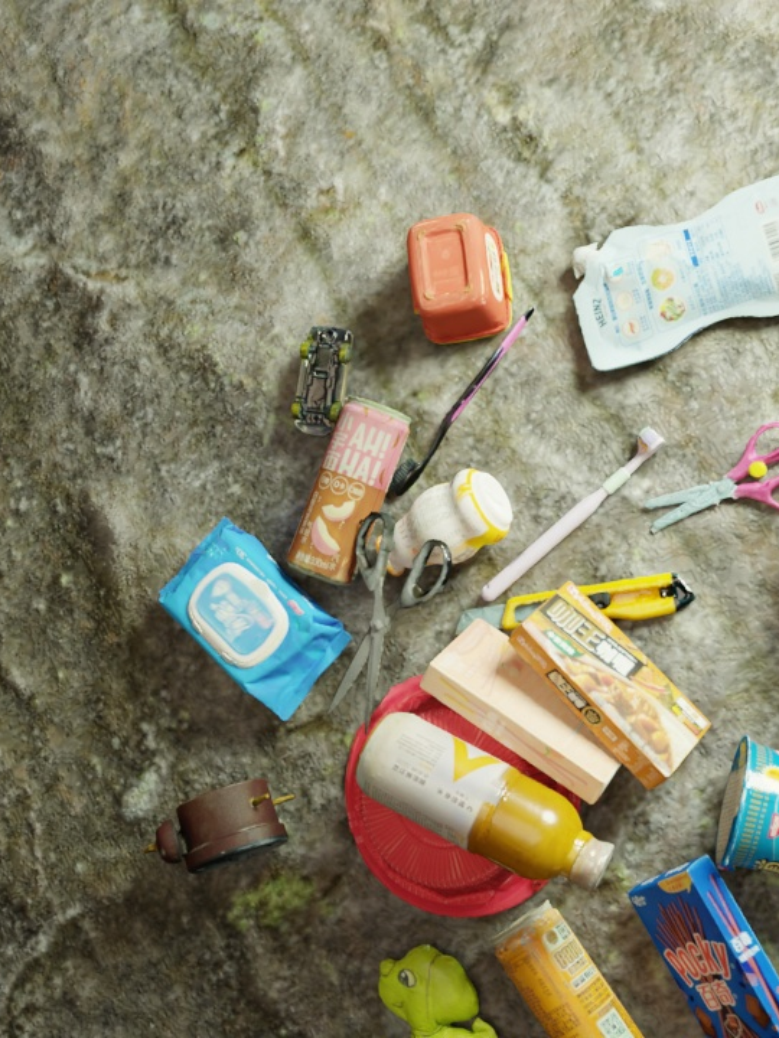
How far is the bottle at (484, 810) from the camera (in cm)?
94.5
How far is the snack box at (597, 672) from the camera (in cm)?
98.7
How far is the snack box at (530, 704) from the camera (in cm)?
100.0
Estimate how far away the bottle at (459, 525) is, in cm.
104.6
